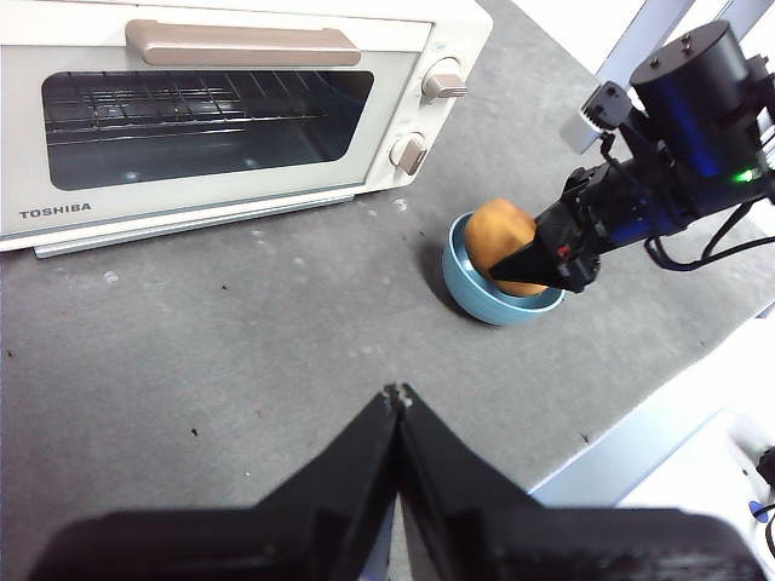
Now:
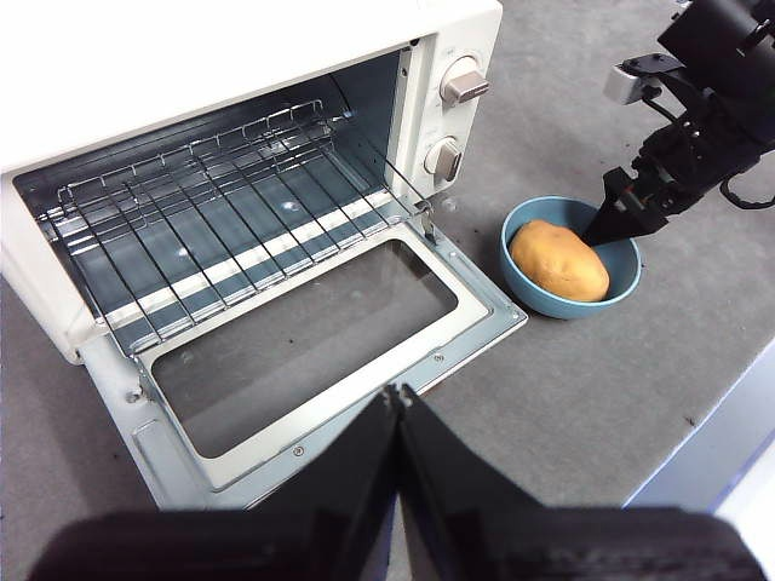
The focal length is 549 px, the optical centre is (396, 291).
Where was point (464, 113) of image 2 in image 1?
[437, 113]
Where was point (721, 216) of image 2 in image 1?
[633, 275]
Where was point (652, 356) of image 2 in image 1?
[559, 376]
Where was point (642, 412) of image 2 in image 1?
[545, 421]
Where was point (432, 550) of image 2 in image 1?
on the gripper
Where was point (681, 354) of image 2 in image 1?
[584, 379]
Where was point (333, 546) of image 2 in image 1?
on the gripper
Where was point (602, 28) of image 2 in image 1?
[556, 100]
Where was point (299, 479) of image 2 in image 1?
on the gripper
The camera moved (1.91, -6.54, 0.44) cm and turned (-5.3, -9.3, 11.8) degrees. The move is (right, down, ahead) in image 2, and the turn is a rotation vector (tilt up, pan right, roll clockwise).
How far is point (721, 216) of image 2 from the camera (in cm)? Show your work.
In image 1: (633, 275)
Lens distortion: small
With the camera's turn undone = (633, 275) rotated by (5.3, 9.3, -11.8) degrees = (736, 157)
Disparity in y = 157 - 216 = -59 px
Pixels from centre = 157 - 291 = -134 px
Depth = (focal length * move down - pixels from centre * move ahead) / disparity = (549 * (-6.54) - (-134) * 0.44) / (-59) = (-3590.46 - (-58.96)) / (-59) = -3531.5 / (-59) = 59.9 cm
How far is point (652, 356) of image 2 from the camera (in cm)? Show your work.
In image 1: (559, 376)
Lens distortion: small
With the camera's turn undone = (559, 376) rotated by (5.3, 9.3, -11.8) degrees = (669, 282)
Disparity in y = 282 - 356 = -74 px
Pixels from centre = 282 - 291 = -9 px
Depth = (focal length * move down - pixels from centre * move ahead) / disparity = (549 * (-6.54) - (-9) * 0.44) / (-74) = (-3590.46 - (-3.96)) / (-74) = -3586.5 / (-74) = 48.5 cm
